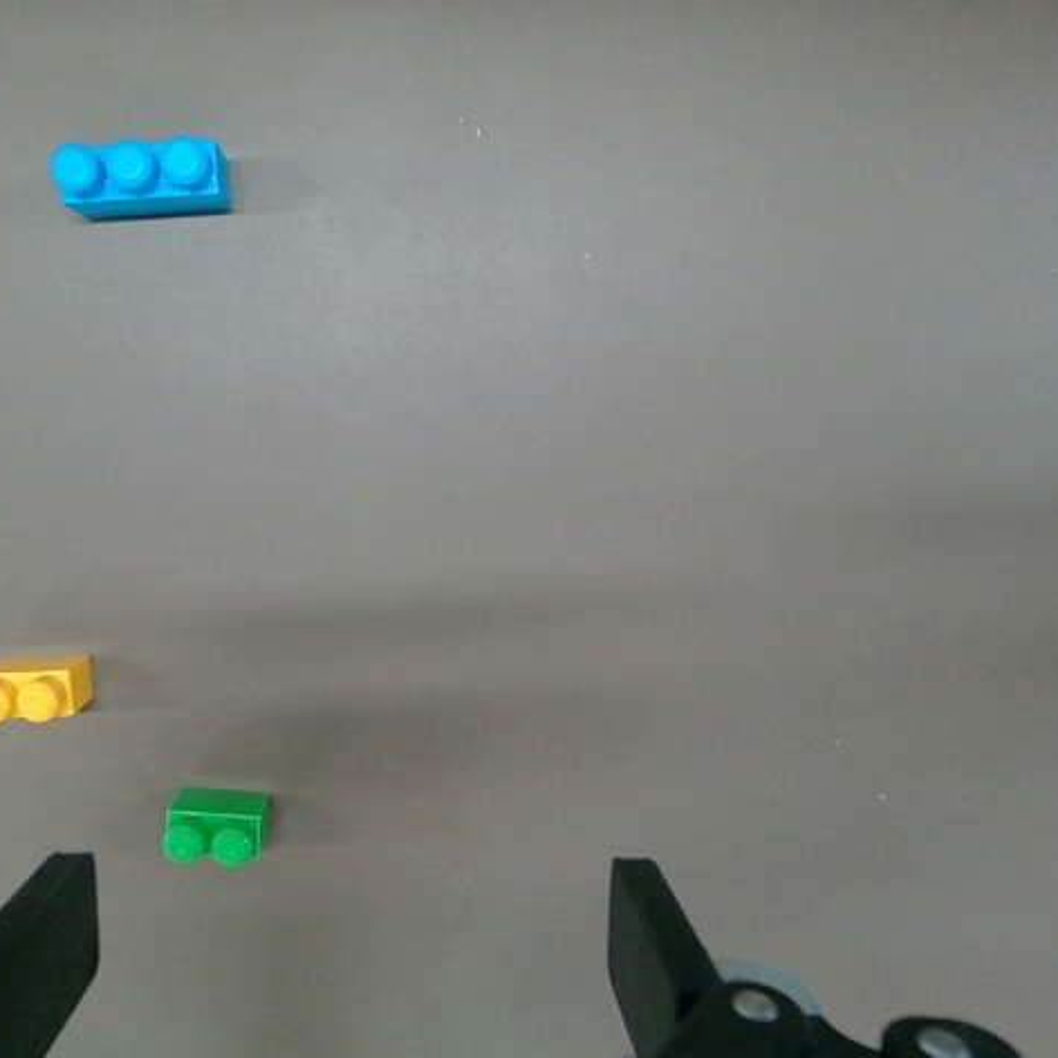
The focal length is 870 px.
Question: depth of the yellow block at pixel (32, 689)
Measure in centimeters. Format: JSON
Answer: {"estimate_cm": 54.7}

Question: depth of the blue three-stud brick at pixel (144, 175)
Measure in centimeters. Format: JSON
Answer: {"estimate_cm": 50.3}

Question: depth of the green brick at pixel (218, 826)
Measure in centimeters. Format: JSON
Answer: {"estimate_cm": 57.1}

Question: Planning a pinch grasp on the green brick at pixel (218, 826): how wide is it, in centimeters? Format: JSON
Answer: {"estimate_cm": 6.6}

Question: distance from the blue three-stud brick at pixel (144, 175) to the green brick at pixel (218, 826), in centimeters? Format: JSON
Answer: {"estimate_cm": 40.7}

